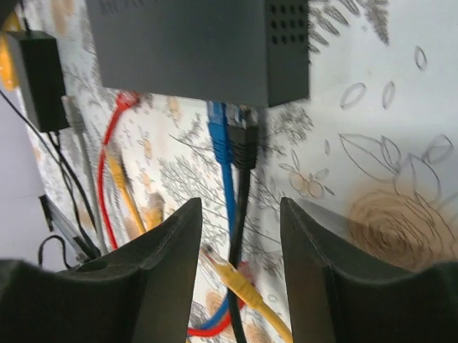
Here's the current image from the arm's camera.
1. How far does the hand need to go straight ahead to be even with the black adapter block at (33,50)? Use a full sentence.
Depth-wise, along the approach, the black adapter block at (33,50) lies in front of the fingers by 229 millimeters.
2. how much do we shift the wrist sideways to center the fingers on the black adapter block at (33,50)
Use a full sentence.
The TCP must translate sideways to align with the black adapter block at (33,50), by 221 millimeters left.
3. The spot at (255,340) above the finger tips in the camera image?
No.
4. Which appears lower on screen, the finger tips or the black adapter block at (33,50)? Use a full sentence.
The finger tips are lower in the photo.
